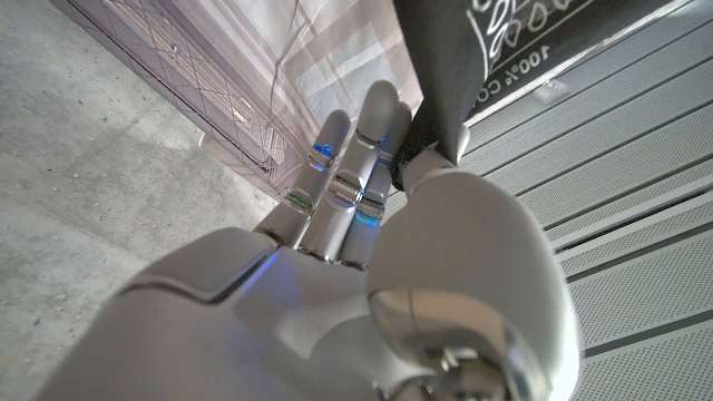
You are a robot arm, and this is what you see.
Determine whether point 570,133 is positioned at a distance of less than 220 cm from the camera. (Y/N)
Y
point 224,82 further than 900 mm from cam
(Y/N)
N
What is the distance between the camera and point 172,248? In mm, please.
470 mm
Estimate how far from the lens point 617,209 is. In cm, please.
92.4 cm
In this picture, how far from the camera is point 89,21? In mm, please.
360 mm
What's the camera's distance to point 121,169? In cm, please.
44.0 cm
